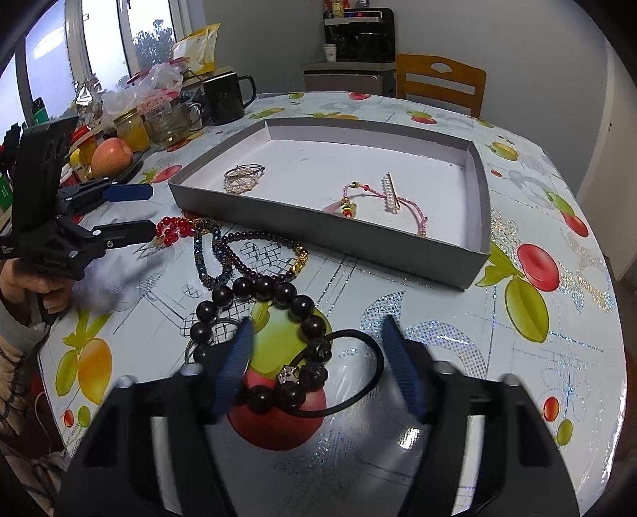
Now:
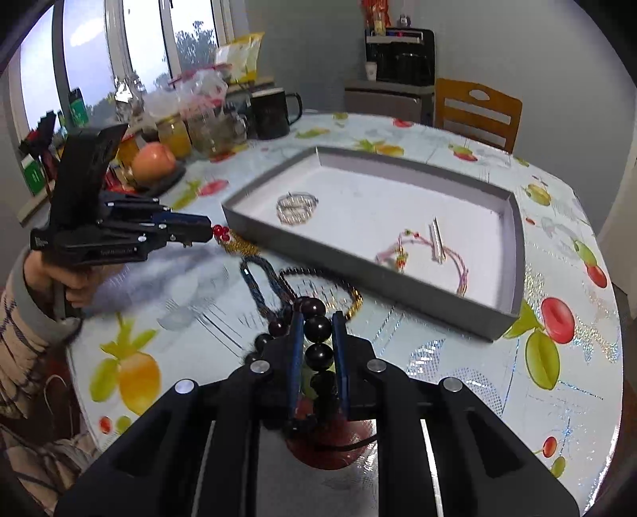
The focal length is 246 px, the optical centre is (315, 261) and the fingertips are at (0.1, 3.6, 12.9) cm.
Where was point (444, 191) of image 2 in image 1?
[400, 149]
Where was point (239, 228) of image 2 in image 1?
[186, 203]
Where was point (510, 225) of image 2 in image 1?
[472, 173]
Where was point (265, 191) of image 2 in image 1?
[213, 166]
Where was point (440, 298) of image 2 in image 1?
[395, 243]
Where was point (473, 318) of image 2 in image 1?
[437, 264]
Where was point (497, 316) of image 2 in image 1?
[464, 256]
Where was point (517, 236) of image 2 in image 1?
[479, 179]
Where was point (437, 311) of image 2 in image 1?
[394, 261]
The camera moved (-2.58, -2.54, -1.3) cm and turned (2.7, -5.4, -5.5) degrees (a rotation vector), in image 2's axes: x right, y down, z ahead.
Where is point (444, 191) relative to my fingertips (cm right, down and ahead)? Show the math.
In image 1: (400, 149)
Lens distortion: too large to triangulate
Depth by eye: about 27.5 cm
Right of the camera: about 16.7 cm
Down from the camera: about -9.0 cm
Offset = (right, down, depth) - fingertips = (16.7, -9.0, 27.5) - (0.1, 3.6, 12.9) = (16.6, -12.6, 14.6) cm
Would closing now pinch that exact spot? no
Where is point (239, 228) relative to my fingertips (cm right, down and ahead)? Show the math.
In image 1: (186, 203)
Lens distortion: too large to triangulate
Depth by eye: about 25.3 cm
Right of the camera: about -8.1 cm
Down from the camera: about -3.6 cm
Offset = (right, down, depth) - fingertips = (-8.1, -3.6, 25.3) - (0.1, 3.6, 12.9) = (-8.2, -7.2, 12.4) cm
Would closing now pinch that exact spot? no
